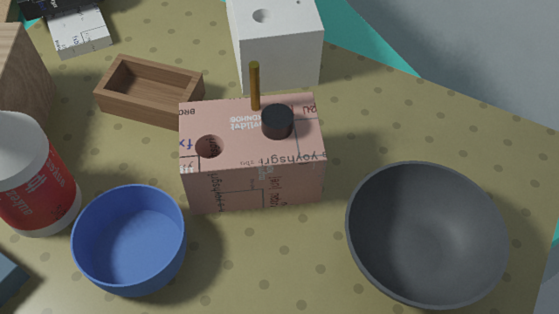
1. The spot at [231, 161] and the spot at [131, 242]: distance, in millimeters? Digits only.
117
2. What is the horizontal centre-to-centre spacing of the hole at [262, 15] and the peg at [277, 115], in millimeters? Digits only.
127
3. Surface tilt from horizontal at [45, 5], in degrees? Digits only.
78
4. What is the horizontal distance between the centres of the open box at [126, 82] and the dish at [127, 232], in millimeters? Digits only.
164
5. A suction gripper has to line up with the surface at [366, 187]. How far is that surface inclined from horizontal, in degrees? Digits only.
73
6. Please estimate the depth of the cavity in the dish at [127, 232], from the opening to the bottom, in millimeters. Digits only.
36
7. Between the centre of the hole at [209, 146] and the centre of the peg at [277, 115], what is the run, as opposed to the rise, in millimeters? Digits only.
57
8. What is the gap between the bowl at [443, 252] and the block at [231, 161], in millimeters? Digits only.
27
